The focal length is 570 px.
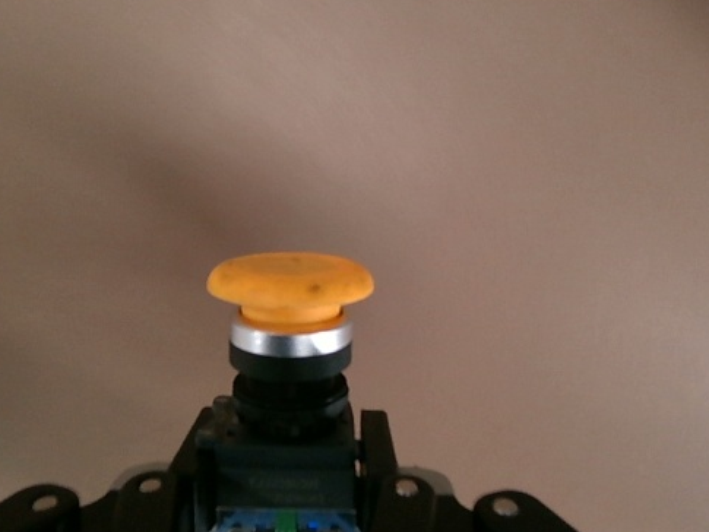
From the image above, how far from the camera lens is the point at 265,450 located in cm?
13.4

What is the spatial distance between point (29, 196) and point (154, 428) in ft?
0.639

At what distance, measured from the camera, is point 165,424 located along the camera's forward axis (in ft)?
1.428

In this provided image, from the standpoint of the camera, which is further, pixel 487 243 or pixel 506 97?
pixel 487 243

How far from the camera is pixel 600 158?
430 millimetres

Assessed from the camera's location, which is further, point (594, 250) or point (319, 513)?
point (594, 250)

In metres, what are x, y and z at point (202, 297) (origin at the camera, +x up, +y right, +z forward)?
(-0.023, -0.111, 0.412)

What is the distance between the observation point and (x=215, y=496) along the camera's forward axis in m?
0.138

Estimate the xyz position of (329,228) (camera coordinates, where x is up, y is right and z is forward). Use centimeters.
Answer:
(2.7, -1.8, 41.2)

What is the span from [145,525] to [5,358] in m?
0.367

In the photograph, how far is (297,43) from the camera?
1.224ft

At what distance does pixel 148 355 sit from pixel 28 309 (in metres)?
0.090

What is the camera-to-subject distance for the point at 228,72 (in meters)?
0.371

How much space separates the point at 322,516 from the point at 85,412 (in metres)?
0.352

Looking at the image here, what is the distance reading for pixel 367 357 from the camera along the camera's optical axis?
1.463ft

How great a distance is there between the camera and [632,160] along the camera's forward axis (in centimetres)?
43.5

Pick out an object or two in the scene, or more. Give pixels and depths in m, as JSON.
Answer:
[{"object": "orange cap", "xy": [288, 284], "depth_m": 0.139}]

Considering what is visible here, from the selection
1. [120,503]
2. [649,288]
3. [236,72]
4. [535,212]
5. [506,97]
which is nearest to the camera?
[120,503]
